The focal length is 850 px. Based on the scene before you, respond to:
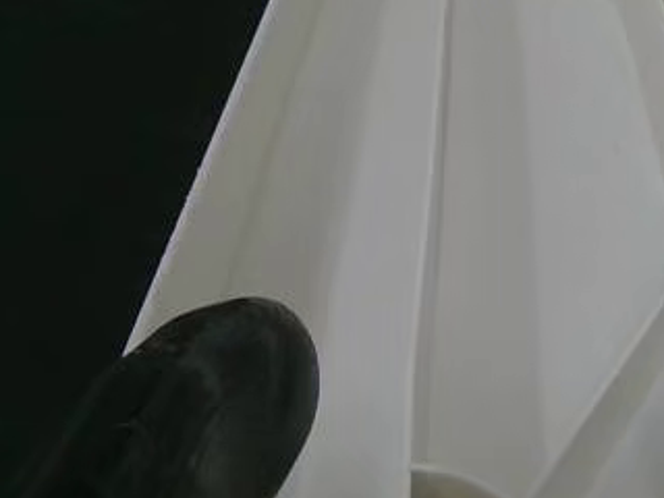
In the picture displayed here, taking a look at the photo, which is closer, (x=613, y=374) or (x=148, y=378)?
(x=148, y=378)

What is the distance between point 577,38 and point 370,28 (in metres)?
0.062

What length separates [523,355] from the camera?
15.5cm

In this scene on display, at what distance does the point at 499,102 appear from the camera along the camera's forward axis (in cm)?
22.3

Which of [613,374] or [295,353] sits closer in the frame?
[295,353]

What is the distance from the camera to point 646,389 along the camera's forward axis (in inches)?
5.74

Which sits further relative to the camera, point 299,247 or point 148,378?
point 299,247

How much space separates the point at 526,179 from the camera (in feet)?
0.648

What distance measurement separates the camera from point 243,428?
8.2cm

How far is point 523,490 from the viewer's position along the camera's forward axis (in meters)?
0.129

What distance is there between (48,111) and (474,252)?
133mm

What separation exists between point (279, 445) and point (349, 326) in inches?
2.69

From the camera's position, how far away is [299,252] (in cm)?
17.8

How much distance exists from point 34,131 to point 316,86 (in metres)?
0.077

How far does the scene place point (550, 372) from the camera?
150mm

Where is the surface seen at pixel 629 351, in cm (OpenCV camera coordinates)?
(5.3, 1.8, 14.4)

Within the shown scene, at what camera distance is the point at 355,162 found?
0.658 feet

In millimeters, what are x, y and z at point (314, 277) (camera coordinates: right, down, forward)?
(-3, 6, 171)

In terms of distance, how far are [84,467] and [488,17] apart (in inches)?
8.79

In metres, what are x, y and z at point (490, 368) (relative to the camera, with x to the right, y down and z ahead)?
(0.029, 0.022, 0.153)
